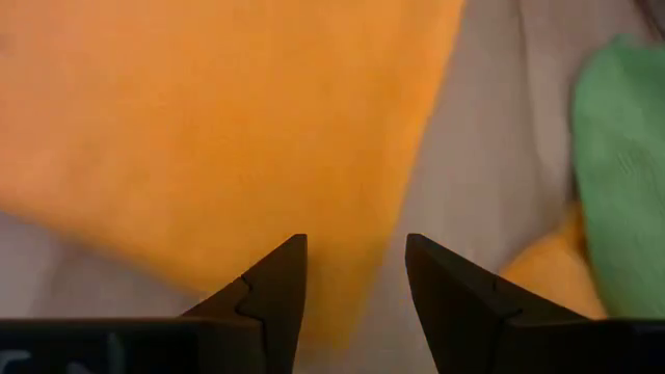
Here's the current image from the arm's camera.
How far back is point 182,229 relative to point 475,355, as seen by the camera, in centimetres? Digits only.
5.5
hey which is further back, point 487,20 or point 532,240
point 487,20
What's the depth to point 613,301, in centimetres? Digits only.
11.4
